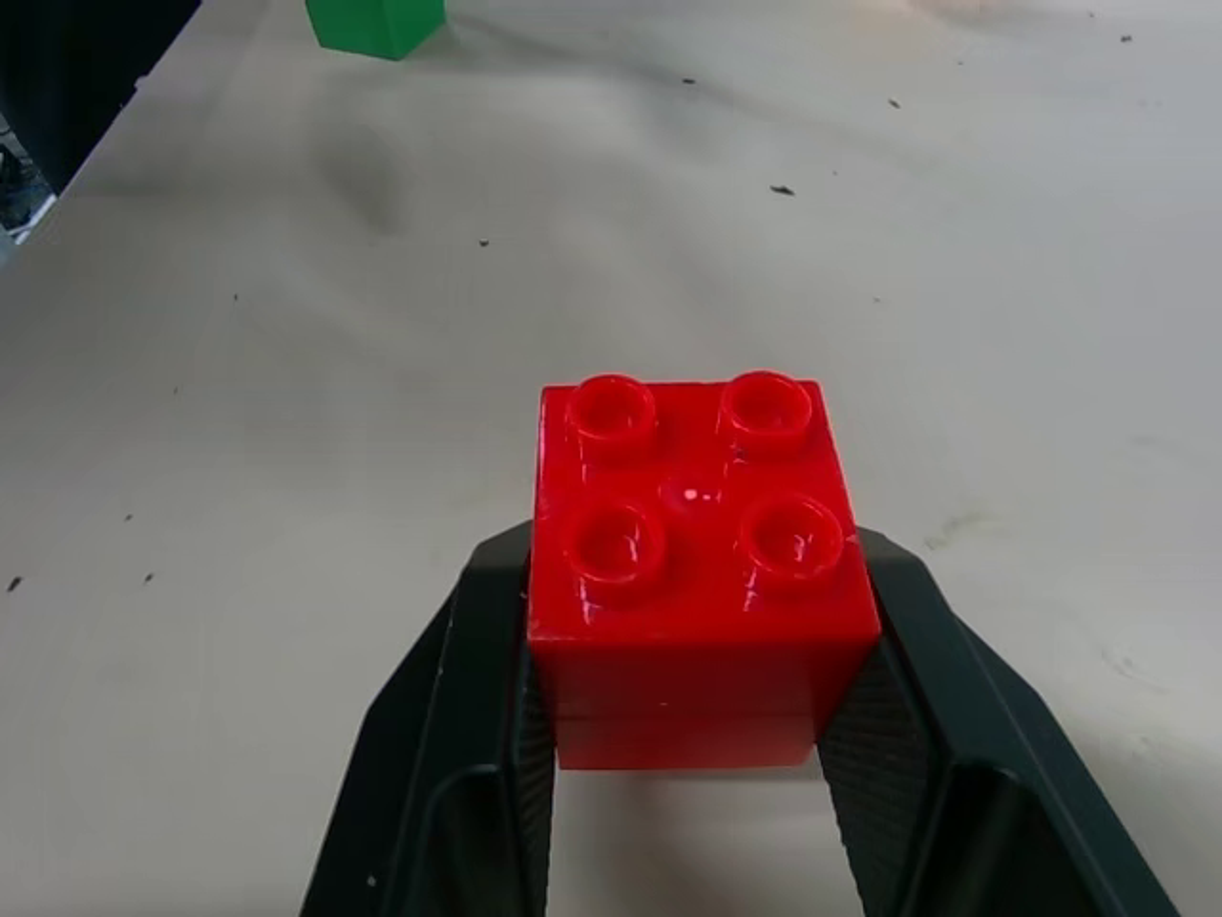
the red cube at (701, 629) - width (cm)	3.1
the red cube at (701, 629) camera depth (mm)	66
